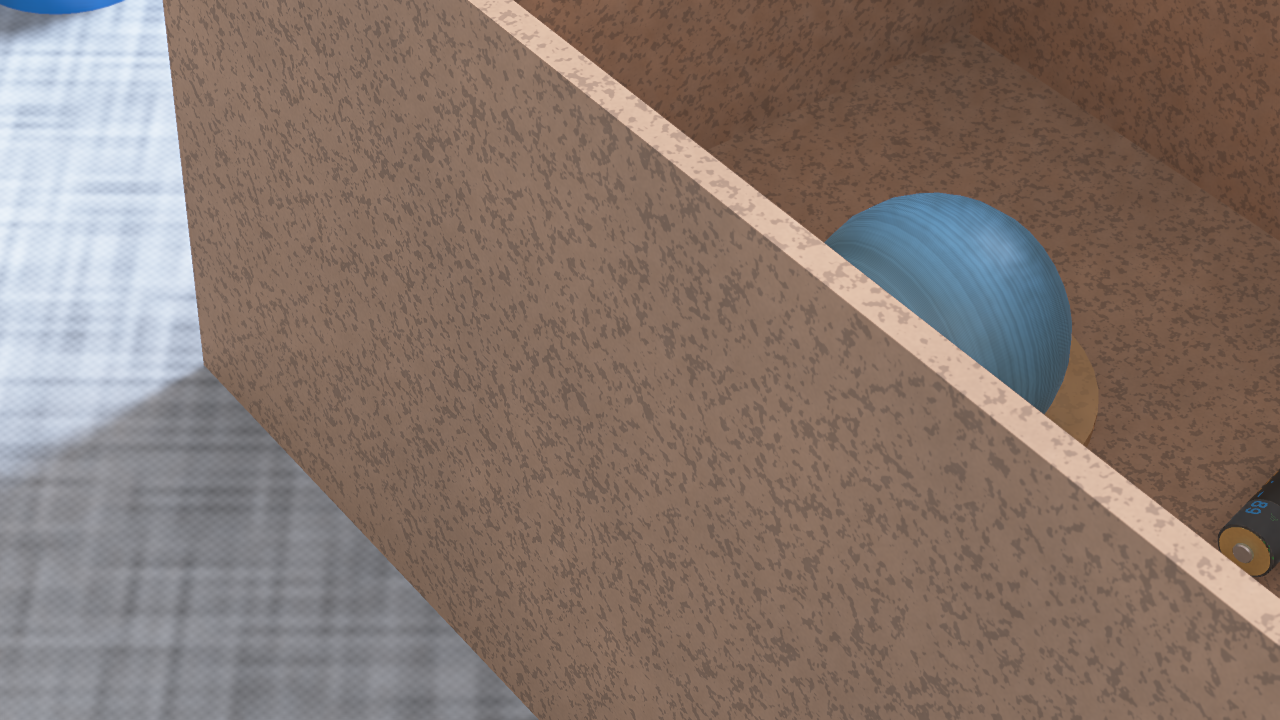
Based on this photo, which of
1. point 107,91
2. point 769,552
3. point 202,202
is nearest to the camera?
point 769,552

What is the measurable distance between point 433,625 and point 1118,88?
26.0cm

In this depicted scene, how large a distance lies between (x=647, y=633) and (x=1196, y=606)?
156mm

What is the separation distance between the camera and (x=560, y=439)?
463mm

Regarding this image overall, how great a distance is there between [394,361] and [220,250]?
7.6 centimetres

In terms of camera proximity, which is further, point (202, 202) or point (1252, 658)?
point (202, 202)

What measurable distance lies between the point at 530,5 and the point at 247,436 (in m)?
0.12

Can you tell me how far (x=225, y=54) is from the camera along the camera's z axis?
0.52m

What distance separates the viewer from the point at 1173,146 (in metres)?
0.67

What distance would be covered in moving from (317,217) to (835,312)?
174 millimetres

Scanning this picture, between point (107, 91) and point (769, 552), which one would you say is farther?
point (107, 91)

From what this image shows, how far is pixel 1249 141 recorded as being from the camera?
0.65 m

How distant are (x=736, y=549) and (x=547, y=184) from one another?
7.1cm

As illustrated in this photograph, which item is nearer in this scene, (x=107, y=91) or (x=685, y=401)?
(x=685, y=401)

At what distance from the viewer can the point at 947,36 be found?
2.345 feet

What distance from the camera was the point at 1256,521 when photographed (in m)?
0.55

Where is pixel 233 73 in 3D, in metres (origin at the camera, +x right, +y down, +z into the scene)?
(-0.086, -0.061, 0.519)

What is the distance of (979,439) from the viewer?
13.96 inches

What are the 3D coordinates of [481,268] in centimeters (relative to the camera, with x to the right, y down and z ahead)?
(-3.0, -1.7, 46.2)

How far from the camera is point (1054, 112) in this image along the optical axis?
69.2 centimetres

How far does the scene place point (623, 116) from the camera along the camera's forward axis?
40.1 cm

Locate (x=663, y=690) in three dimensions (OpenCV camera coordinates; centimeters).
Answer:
(0.4, 6.3, 47.0)

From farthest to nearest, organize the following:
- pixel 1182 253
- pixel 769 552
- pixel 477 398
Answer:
1. pixel 1182 253
2. pixel 477 398
3. pixel 769 552
